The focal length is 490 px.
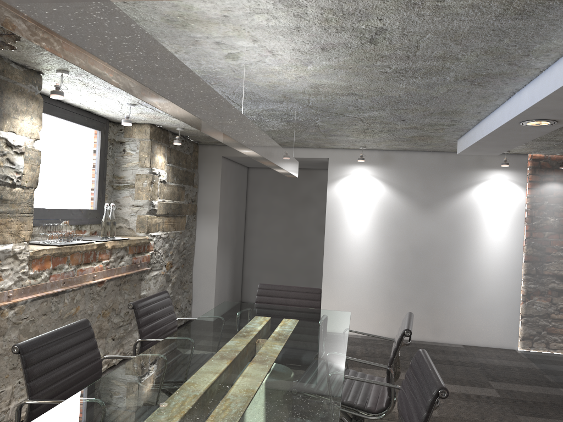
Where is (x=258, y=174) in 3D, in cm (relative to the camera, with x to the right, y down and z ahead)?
(-35, -54, 723)

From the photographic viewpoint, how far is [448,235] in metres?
5.47

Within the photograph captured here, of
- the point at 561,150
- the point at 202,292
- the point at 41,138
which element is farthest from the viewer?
the point at 202,292

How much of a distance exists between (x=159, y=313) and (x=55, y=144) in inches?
69.6

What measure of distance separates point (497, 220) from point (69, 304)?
439cm

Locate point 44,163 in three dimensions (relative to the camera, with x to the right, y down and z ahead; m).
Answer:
(-1.79, -0.36, 3.68)

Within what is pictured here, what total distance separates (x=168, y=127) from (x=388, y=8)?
334 cm

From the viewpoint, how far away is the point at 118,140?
4661 mm

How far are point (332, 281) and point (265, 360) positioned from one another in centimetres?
355

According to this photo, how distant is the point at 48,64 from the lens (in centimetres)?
279

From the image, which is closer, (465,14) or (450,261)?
(465,14)

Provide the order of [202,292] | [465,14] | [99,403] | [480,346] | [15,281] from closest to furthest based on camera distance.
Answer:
[99,403], [465,14], [15,281], [480,346], [202,292]

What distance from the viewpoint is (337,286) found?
5669 mm

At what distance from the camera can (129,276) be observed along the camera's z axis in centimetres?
427

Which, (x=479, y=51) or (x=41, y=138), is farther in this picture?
(x=41, y=138)

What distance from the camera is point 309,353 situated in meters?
2.34

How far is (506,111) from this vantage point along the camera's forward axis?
307cm

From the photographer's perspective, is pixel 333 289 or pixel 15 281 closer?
pixel 15 281

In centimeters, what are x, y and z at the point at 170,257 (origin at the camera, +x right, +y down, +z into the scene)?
(-118, 50, 520)

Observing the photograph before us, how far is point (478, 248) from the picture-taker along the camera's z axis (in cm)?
542

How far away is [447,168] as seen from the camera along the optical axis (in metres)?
5.48

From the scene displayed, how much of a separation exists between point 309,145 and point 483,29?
361cm

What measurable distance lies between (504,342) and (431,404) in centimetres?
434
